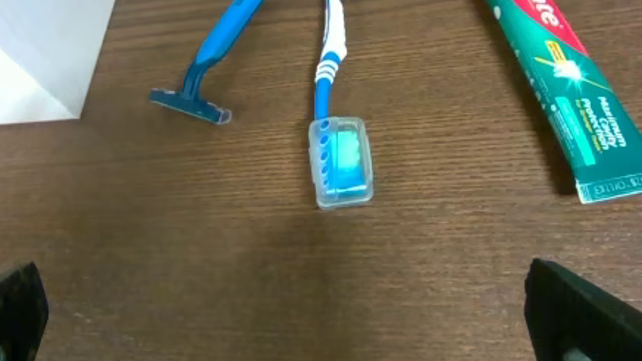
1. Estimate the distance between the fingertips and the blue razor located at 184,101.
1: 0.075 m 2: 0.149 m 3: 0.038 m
2
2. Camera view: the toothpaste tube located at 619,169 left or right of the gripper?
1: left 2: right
2
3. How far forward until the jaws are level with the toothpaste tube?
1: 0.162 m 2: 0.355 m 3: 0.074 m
3
